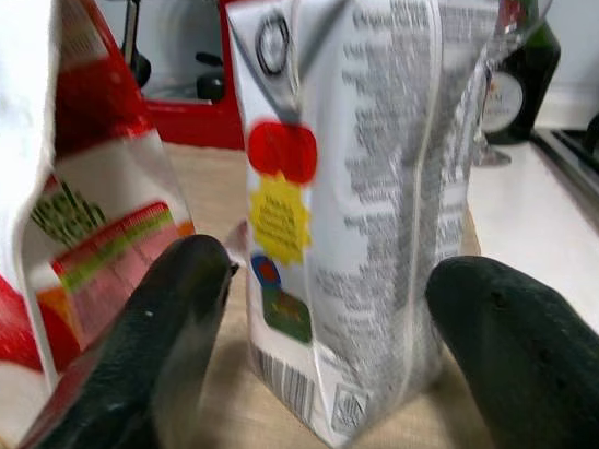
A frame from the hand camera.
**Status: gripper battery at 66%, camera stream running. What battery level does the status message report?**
66%

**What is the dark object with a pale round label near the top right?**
It looks like a dark green glass bottle.

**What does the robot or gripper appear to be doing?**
It seems to be reaching around a package to grasp it, or letting go of it.

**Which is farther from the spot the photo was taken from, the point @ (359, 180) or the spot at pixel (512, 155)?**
spot at pixel (512, 155)

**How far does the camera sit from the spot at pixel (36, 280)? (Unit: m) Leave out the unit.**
0.084

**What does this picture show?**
Two dark gripper fingers are on either side of a white printed package on a countertop, with a red and white bag on the left and a dark bottle in the background.

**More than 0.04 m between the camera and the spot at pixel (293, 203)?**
yes

